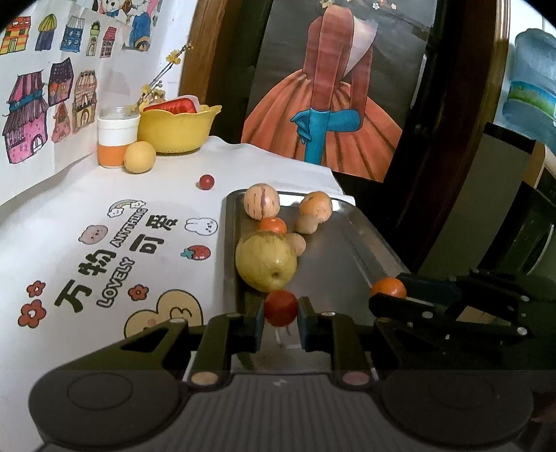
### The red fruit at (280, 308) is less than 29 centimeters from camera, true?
Yes.

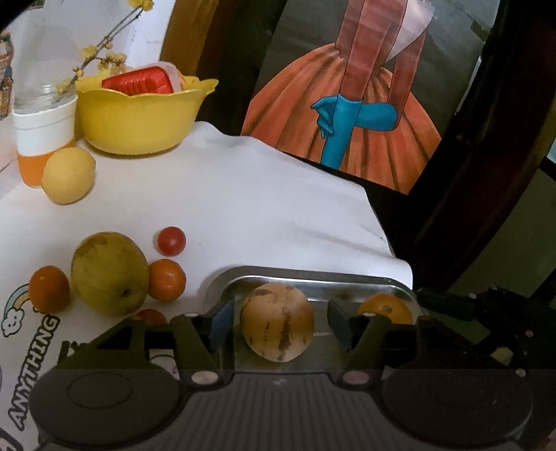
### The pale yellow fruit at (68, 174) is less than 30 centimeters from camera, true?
Yes.

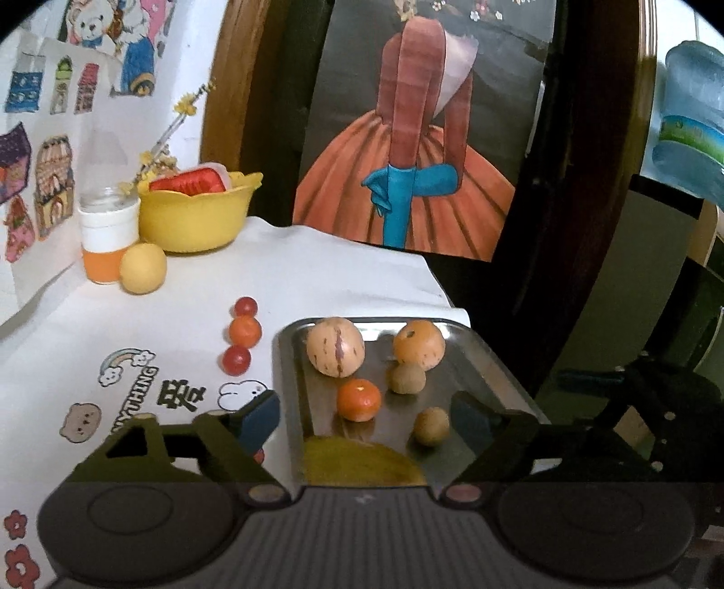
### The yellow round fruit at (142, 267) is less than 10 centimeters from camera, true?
No.

